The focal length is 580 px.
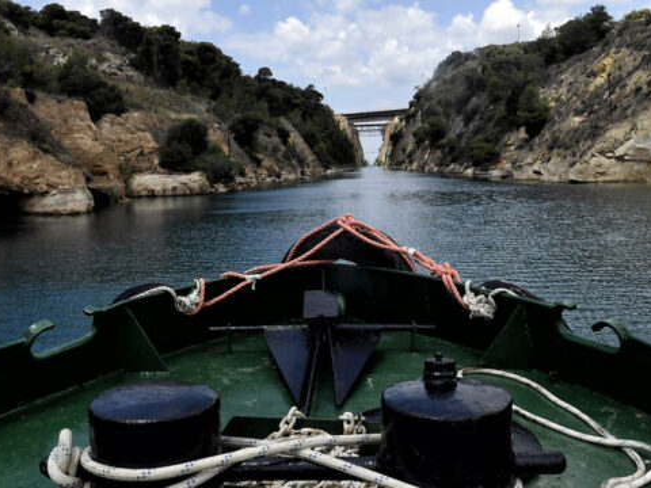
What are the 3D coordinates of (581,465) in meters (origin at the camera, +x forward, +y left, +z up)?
(3.24, -1.45, -1.26)

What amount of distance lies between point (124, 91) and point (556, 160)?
41.1 meters

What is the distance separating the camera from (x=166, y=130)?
54.4 m

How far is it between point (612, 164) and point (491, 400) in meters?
47.8

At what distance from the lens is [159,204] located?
40.0m

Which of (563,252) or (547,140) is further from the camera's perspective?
(547,140)

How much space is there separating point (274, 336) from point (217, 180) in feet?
161

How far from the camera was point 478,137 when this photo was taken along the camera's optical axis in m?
68.9

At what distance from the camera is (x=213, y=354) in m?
5.56

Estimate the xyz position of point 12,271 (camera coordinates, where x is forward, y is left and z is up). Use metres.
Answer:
(16.86, 8.77, -0.78)

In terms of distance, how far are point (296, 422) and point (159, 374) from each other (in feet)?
6.36

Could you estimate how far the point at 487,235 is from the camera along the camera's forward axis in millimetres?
21093

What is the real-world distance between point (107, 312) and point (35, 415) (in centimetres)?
92

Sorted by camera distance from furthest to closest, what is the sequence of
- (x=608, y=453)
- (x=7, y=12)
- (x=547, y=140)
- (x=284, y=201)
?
(x=7, y=12) > (x=547, y=140) > (x=284, y=201) > (x=608, y=453)

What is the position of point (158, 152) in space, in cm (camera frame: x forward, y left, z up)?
(5077, 1431, 784)

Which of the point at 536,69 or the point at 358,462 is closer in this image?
the point at 358,462

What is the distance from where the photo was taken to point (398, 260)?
6.45 m

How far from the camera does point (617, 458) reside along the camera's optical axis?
129 inches

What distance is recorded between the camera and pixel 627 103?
45829 mm

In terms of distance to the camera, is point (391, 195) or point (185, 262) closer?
point (185, 262)

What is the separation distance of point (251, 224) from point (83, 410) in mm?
23139

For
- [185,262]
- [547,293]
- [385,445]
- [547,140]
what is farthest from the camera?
[547,140]

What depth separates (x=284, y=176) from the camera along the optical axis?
7560cm
